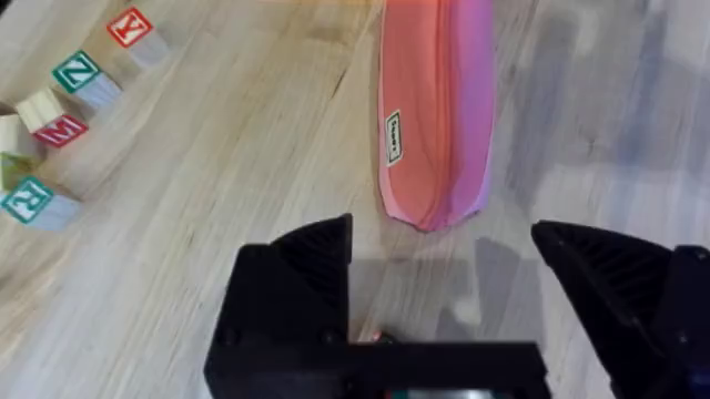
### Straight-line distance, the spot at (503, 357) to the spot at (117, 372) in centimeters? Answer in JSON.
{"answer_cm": 29.0}

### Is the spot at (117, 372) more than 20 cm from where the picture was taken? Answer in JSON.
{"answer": true}

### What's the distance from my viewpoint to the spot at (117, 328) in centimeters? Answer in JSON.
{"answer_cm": 29.4}

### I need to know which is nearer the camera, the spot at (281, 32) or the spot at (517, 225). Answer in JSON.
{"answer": "spot at (517, 225)"}

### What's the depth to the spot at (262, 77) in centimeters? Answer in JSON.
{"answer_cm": 34.8}

